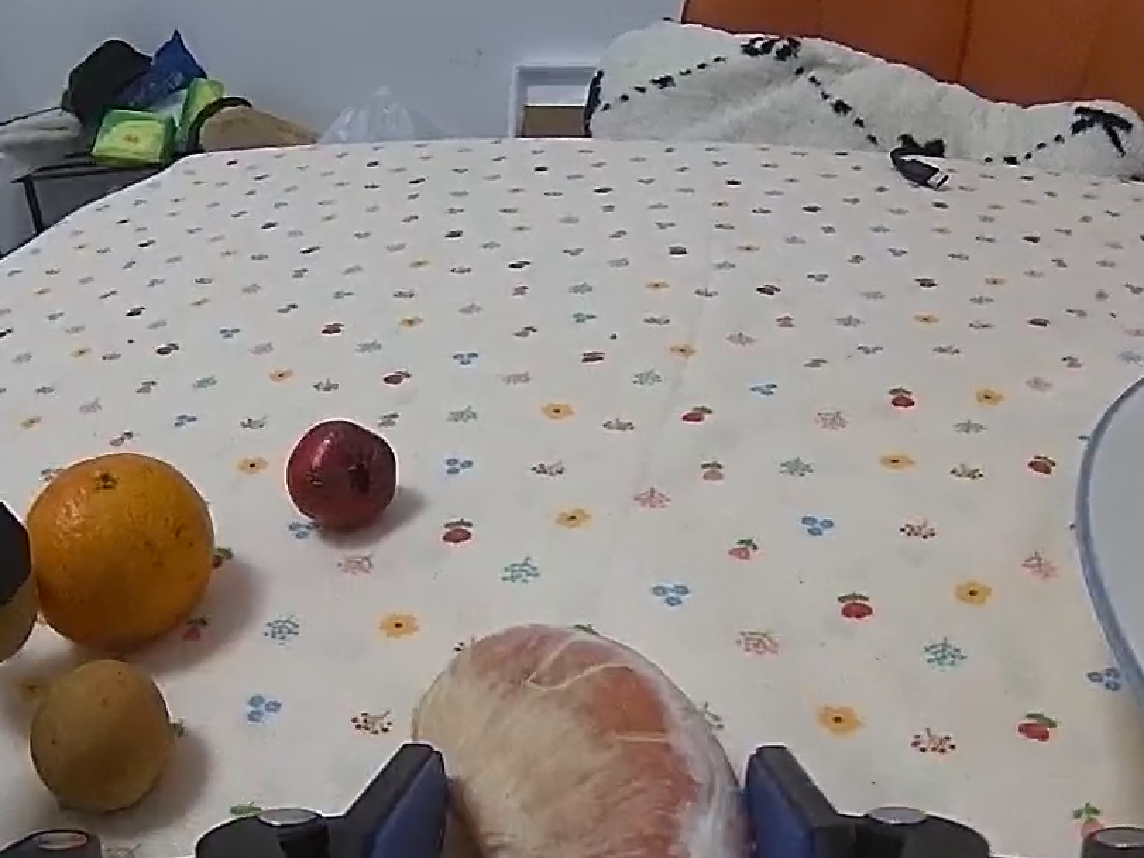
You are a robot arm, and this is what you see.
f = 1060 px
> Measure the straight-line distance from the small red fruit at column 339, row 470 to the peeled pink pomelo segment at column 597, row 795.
It comes to 12.6 cm.
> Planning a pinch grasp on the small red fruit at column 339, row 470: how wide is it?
About 2.5 cm.
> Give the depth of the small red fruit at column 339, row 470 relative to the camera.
I'd estimate 22.7 cm.
